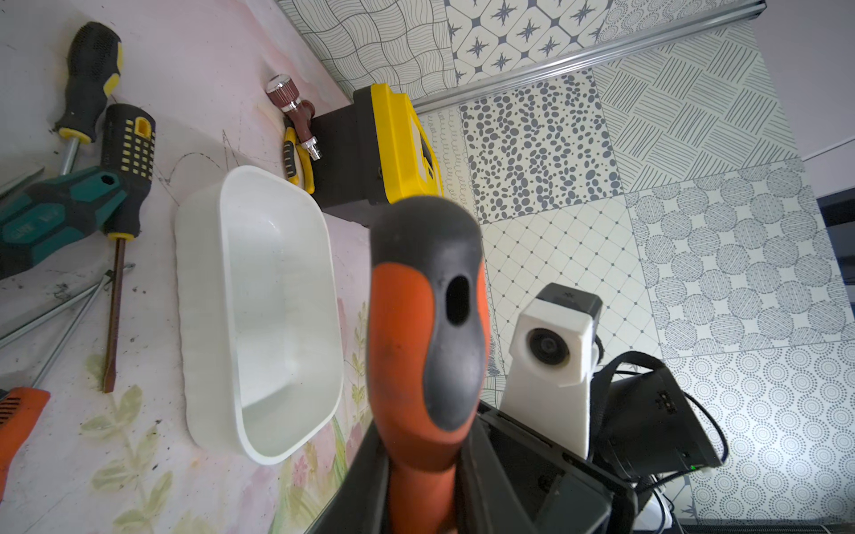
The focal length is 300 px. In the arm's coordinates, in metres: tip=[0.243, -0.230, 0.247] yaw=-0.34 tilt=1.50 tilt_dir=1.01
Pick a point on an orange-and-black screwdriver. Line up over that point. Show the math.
Orange-and-black screwdriver: at (429, 319)
Spot straight below the gripper: left of the picture
Gap right in the picture ≈ -0.051 m, ignoring height (the point only appears right of the landing spot because of the viewpoint)
Gap up in the picture ≈ -0.003 m
Picture right, in the arm's axes = (cos(yaw), sin(yaw)) = (cos(-0.34), sin(-0.34)) = (0.943, -0.333)
Picture up, in the arm's axes = (-sin(yaw), cos(yaw)) = (0.333, 0.943)
Move = gap right × picture right + gap up × picture up = -0.051 × (0.943, -0.333) + (-0.003) × (0.333, 0.943) = (-0.049, 0.014) m
Goal = tip + move = (0.243, -0.230) + (-0.049, 0.014) = (0.194, -0.216) m
Length of the move = √((-0.049)² + 0.014²) = 0.051 m
Lined up before moving (within 0.02 m)? 0.051 ≥ 0.02, so no
